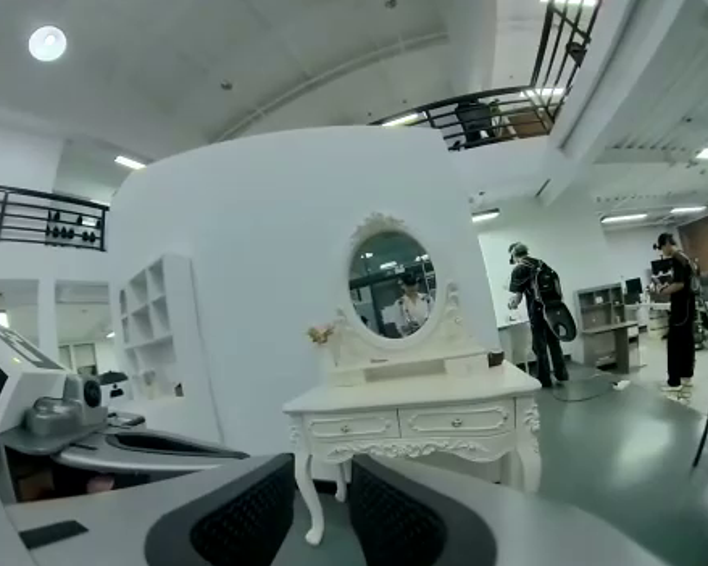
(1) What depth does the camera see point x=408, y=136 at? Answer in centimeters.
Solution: 134.0 centimeters
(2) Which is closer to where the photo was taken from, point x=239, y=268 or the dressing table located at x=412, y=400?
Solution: the dressing table located at x=412, y=400
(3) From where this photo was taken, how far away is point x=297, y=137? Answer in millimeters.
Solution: 1573 millimeters
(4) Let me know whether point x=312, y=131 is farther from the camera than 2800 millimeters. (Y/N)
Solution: N
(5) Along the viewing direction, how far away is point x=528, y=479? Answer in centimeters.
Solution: 58.1 centimeters
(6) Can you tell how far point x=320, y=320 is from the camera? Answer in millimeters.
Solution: 1368 millimeters
